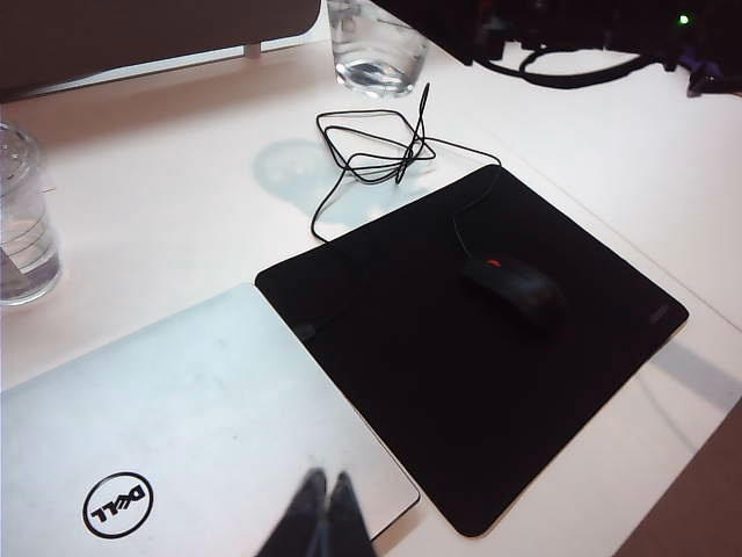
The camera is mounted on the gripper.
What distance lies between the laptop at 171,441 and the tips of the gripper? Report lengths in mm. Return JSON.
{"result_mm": 312}
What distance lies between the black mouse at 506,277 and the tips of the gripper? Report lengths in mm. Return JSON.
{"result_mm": 440}
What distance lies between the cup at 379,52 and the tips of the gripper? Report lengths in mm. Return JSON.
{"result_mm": 338}
